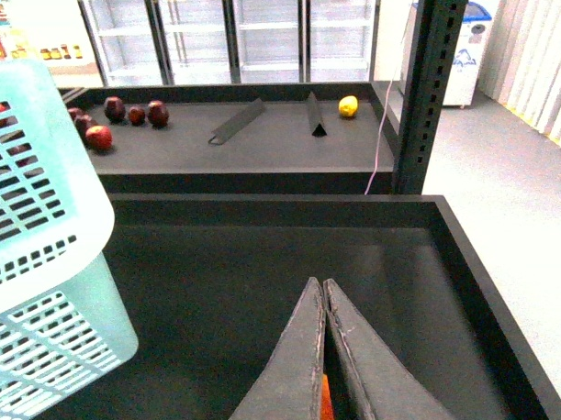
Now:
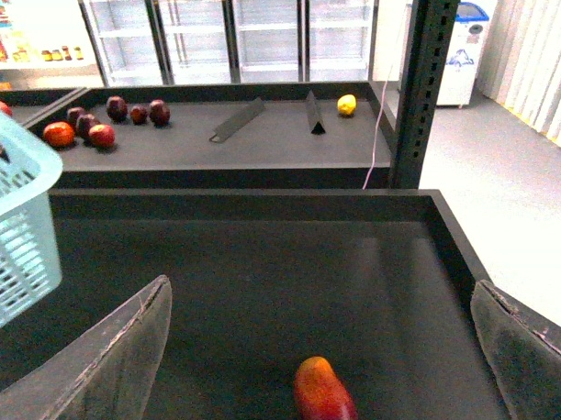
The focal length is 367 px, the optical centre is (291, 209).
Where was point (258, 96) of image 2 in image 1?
[258, 97]
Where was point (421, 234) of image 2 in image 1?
[426, 241]
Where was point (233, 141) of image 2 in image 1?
[233, 143]
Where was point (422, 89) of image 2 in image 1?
[427, 93]
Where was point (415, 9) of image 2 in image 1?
[421, 10]
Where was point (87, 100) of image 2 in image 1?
[84, 100]
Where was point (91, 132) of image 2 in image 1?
[88, 134]
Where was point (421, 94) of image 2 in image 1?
[426, 98]
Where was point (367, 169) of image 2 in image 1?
[370, 173]
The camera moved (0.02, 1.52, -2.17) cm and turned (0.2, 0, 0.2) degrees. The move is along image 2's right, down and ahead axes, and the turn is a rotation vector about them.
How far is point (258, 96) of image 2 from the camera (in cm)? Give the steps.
In image 1: (258, 97)
Lens distortion: small
Corrected for the turn = (258, 97) rotated by (-0.2, 0, -0.2) degrees = (258, 99)
Disparity in y = 99 − 96 = 3 px, too small to triangulate
Depth by eye ≈ 152.0 cm
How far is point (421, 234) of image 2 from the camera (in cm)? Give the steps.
In image 1: (426, 241)
Lens distortion: small
Corrected for the turn = (426, 241) rotated by (-0.2, 0, -0.2) degrees = (426, 242)
Disparity in y = 242 − 234 = 8 px, too small to triangulate
Depth by eye ≈ 77.6 cm
